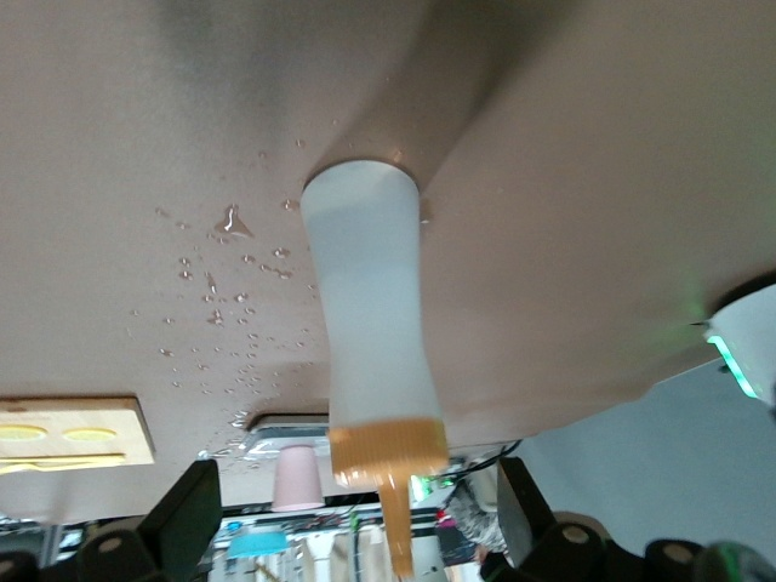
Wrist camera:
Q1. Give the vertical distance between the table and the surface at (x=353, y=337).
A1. 9 cm.

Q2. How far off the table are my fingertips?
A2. 16 cm.

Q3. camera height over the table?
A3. 19 cm.

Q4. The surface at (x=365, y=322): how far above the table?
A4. 9 cm.

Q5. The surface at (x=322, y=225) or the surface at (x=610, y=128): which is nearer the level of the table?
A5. The surface at (x=610, y=128).

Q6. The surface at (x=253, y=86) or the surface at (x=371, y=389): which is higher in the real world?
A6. The surface at (x=371, y=389).

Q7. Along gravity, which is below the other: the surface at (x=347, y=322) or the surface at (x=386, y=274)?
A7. The surface at (x=386, y=274).

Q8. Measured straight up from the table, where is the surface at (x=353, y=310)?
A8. 8 cm.

